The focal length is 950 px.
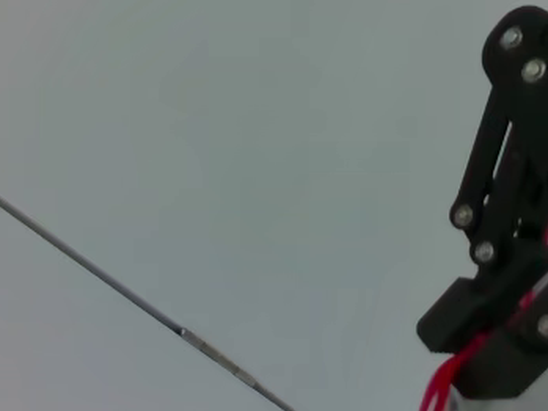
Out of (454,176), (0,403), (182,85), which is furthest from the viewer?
(454,176)

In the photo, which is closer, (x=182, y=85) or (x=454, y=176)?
(x=182, y=85)

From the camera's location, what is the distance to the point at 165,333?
0.404m

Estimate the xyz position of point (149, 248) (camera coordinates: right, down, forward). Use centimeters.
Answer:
(-5.2, 1.8, 40.2)

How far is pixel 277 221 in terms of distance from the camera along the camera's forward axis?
449 millimetres

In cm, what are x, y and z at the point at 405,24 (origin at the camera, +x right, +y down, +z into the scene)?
(7.0, -9.8, 51.8)

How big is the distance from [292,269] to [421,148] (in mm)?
113

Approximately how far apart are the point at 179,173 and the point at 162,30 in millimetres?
63

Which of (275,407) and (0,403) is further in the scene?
(275,407)

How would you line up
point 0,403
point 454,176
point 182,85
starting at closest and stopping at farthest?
point 0,403
point 182,85
point 454,176

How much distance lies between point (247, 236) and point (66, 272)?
0.093 meters

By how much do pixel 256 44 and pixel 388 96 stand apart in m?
0.090

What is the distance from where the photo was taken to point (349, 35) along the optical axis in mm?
489

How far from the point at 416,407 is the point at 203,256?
15.6 cm

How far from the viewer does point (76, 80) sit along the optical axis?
0.385 meters

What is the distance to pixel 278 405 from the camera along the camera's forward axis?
443mm

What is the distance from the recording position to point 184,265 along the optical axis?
0.413 meters

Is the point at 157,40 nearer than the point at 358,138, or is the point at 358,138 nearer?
the point at 157,40

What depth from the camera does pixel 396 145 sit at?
0.506 meters

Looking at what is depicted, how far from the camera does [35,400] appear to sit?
14.33 inches

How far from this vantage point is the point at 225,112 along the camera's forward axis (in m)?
0.434

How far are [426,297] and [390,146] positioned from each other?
82mm

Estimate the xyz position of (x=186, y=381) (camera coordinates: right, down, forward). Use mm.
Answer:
(-38, 75, 410)
